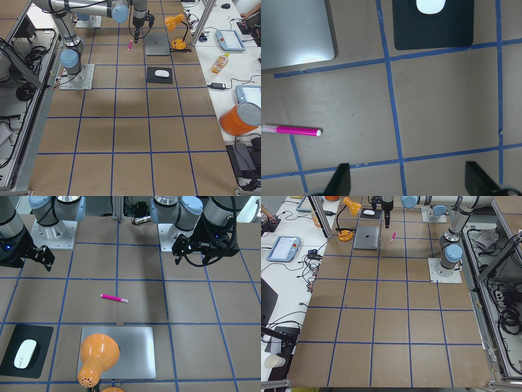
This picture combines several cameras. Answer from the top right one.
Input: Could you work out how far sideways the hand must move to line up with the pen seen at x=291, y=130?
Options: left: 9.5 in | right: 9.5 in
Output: left: 9.5 in
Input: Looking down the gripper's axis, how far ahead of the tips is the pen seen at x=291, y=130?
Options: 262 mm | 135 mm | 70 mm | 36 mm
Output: 262 mm
